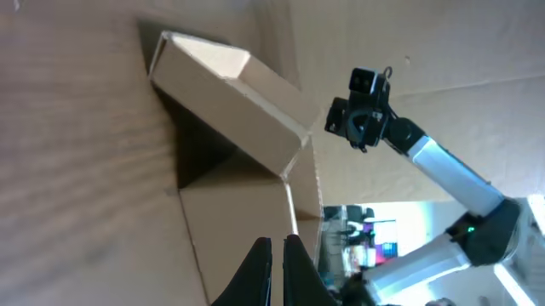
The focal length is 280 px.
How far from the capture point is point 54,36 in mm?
156

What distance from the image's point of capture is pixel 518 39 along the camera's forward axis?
0.826 metres

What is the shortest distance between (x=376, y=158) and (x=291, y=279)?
41.54 inches

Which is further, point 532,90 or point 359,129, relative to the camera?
point 532,90

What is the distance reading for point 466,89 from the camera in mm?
896

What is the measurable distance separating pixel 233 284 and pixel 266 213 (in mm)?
170

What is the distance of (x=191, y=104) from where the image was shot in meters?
0.223

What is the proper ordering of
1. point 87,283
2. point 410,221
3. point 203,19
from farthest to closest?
point 410,221
point 203,19
point 87,283

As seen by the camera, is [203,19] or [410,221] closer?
[203,19]

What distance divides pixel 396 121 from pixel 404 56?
503mm

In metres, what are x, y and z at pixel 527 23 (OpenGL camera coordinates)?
(0.746, 0.385, -0.810)

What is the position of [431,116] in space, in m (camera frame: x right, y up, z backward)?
(0.538, 0.126, -0.945)

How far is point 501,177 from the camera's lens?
0.954 m

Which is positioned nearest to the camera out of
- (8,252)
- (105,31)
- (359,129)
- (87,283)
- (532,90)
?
(8,252)

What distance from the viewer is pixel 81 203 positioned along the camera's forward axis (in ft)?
0.532

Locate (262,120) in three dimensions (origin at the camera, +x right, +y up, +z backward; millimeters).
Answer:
(-9, 25, -209)

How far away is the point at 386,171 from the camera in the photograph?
3.457 ft

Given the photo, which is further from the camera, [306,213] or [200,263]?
[306,213]

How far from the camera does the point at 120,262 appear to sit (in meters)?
0.184

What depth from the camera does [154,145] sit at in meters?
0.230

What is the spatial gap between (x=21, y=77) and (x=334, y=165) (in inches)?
40.45

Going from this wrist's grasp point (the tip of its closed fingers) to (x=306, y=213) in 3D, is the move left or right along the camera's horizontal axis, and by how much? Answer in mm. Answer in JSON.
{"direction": "right", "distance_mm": 49}

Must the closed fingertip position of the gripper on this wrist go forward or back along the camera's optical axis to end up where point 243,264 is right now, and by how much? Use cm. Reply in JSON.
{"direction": "back", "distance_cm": 2.2}

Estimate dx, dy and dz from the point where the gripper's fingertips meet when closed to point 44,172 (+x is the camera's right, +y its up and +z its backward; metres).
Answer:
(-0.120, 0.024, -0.049)

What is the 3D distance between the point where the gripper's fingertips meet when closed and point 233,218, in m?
0.151

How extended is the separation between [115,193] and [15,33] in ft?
0.336

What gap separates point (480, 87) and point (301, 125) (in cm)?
81.6
